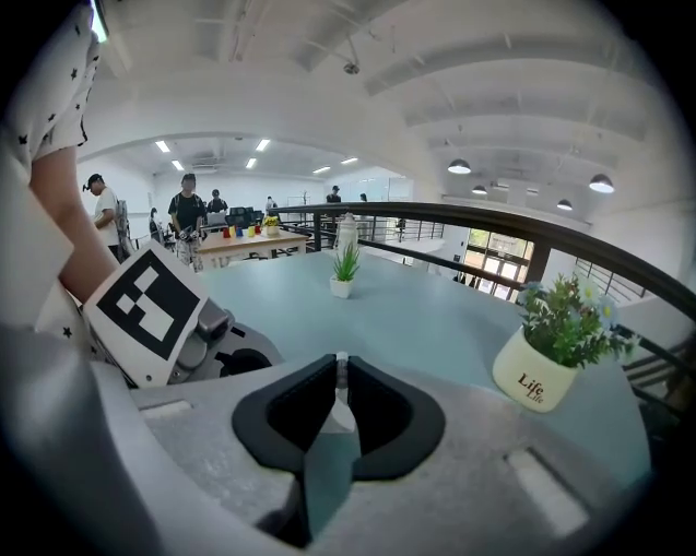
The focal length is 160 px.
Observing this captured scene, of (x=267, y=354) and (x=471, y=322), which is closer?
(x=267, y=354)

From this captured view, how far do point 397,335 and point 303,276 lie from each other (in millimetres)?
346

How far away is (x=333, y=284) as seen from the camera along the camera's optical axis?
394 millimetres

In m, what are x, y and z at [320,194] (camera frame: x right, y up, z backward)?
(-0.962, 2.965, -5.475)

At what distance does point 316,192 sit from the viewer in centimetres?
543.4

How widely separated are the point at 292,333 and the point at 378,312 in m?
0.18

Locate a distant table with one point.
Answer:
[234,241]

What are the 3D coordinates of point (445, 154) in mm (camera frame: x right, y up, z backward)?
(2833, 3536, -3723)

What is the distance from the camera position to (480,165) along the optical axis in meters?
3.43

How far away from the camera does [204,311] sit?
10.1 centimetres

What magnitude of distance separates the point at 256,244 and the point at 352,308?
1.02m

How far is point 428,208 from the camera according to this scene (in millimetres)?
631

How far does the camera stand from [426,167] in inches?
168.61

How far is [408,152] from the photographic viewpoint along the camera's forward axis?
3.71 m

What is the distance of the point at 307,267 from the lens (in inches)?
23.87

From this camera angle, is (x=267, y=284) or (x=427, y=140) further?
(x=427, y=140)

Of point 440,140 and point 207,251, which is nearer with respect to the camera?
point 207,251

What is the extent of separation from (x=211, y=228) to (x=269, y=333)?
14.415 feet
